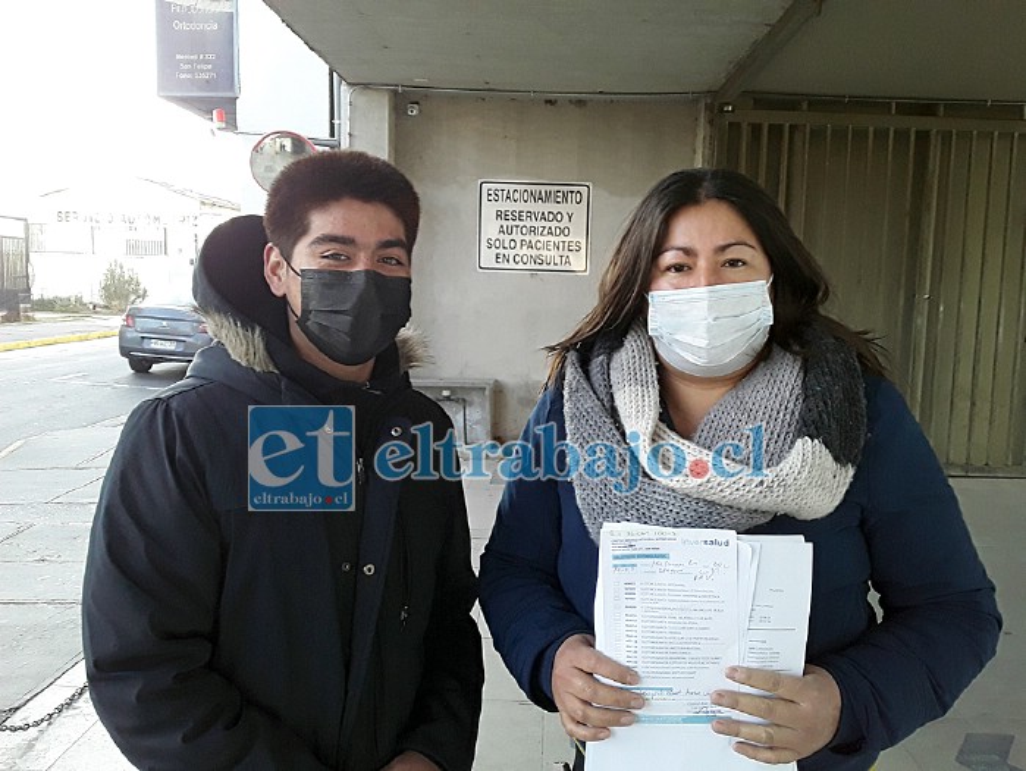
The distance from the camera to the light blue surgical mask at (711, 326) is one hundred forty-two centimetres.
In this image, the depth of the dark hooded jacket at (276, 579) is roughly one hundred thirty-three centimetres.
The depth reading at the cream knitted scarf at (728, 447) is one hundred thirty-seven centimetres.
